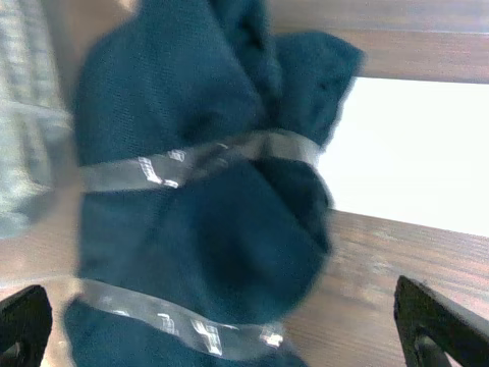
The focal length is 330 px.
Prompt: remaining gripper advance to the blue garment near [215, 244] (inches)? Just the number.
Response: 1

